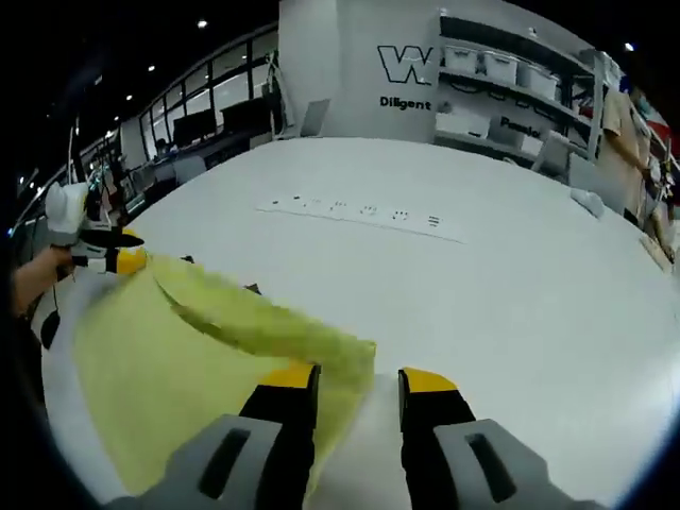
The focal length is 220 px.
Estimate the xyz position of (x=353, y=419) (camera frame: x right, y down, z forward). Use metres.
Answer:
(0.001, 0.086, 0.105)

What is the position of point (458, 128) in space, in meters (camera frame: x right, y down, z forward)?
(0.849, -1.100, 1.395)

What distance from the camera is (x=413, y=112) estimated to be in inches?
72.30

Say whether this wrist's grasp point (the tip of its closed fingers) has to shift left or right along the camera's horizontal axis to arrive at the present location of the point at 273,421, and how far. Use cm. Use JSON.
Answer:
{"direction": "left", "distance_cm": 3.9}

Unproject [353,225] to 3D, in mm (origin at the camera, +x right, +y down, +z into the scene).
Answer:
(2, -47, 260)

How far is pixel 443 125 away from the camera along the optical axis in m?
1.394

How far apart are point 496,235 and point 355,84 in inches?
95.30

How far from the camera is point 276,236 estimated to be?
0.821 feet

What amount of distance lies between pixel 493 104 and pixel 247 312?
258.0 centimetres

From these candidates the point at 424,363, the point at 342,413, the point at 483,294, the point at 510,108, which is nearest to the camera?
the point at 342,413

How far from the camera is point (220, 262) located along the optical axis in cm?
21.8

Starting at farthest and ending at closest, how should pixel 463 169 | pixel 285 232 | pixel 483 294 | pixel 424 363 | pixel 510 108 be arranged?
1. pixel 510 108
2. pixel 463 169
3. pixel 285 232
4. pixel 483 294
5. pixel 424 363

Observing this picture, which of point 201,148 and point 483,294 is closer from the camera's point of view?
point 483,294

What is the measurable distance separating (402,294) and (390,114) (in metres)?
2.402

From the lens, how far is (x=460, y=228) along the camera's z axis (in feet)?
0.825

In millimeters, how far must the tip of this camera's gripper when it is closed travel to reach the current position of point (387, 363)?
15

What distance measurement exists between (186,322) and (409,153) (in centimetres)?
61.5

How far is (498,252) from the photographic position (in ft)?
0.706

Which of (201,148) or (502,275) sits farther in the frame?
(201,148)

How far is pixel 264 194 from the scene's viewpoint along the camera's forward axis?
352mm

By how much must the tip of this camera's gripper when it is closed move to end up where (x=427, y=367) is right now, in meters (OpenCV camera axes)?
(0.038, 0.010, 0.002)

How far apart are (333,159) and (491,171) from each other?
416mm

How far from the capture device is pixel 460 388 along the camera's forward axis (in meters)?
0.115

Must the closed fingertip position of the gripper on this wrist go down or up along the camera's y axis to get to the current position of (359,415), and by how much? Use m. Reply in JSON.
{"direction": "down", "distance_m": 0.030}

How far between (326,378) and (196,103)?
4.963 meters

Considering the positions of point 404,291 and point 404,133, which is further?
point 404,133

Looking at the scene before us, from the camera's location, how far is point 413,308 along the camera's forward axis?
167 mm
